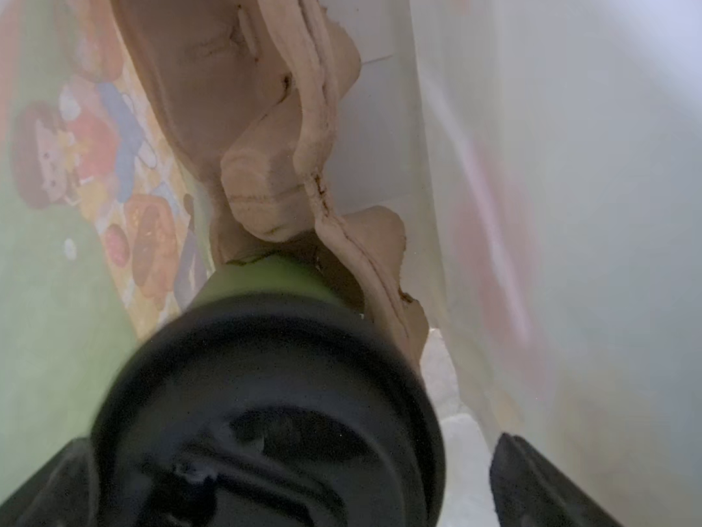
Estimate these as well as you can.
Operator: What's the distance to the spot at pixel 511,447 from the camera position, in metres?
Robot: Maybe 0.087 metres.
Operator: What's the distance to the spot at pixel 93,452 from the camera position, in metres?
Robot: Maybe 0.077 metres.
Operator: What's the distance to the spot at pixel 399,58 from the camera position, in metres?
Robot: Maybe 0.195 metres.
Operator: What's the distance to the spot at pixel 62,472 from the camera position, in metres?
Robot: Maybe 0.070 metres.
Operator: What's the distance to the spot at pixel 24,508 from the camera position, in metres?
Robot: Maybe 0.062 metres.
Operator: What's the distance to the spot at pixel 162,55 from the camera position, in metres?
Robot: Maybe 0.155 metres.
